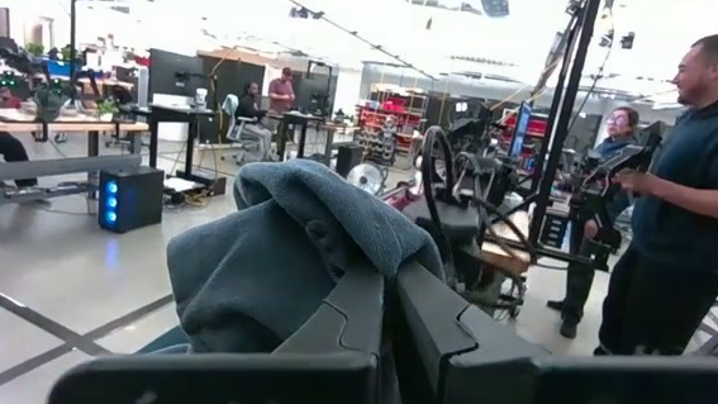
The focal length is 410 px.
In the depth comparison of point (66,252) and point (275,48), the closer one is point (66,252).
From the lens, point (333,323) is about 7 centimetres away.
The straight-line distance between point (108,266) and point (275,48) is 357 centimetres.
In this photo, of point (251,67) and point (108,266), the one closer to the camera is point (108,266).
